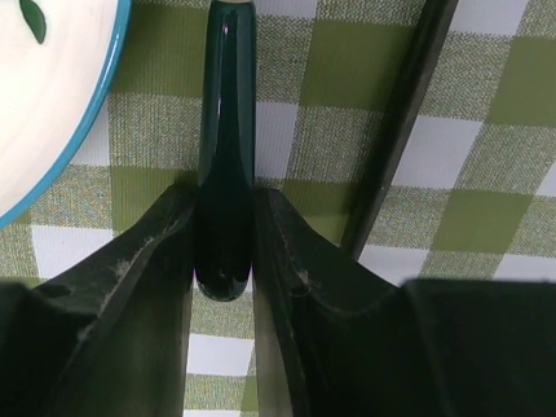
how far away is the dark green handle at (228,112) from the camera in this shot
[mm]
116 mm or so.
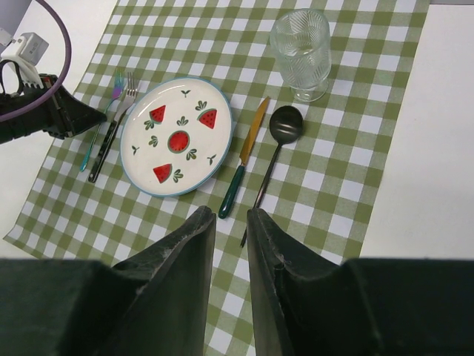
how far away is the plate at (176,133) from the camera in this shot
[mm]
480 mm or so.
